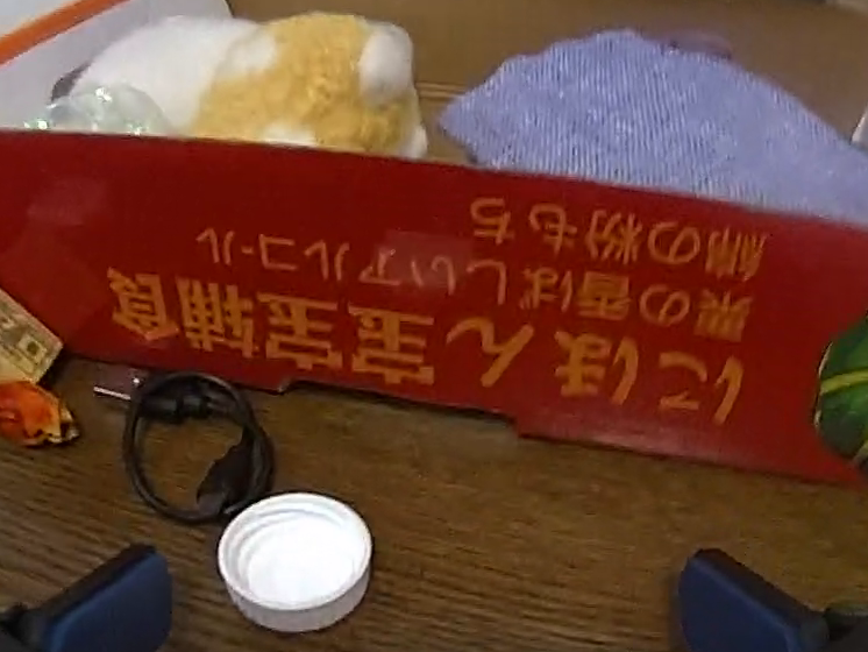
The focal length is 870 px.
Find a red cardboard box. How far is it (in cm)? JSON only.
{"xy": [499, 303], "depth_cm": 18.5}
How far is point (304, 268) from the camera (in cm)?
19.2
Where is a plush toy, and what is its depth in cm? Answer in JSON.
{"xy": [287, 78], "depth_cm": 22.9}
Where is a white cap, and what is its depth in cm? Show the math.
Pixel: (297, 561)
Edge pixels: (217, 562), (371, 562)
Span in pixels = 371 - 217 = 154 px
Actual span ≈ 3.1 cm
Distance from the camera = focal length × actual span / span in pixels = 870 × 3.1 / 154 = 17.5 cm
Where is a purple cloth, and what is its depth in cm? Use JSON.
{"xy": [674, 128], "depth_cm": 25.8}
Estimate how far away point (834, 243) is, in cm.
15.6
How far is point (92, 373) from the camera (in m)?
0.228
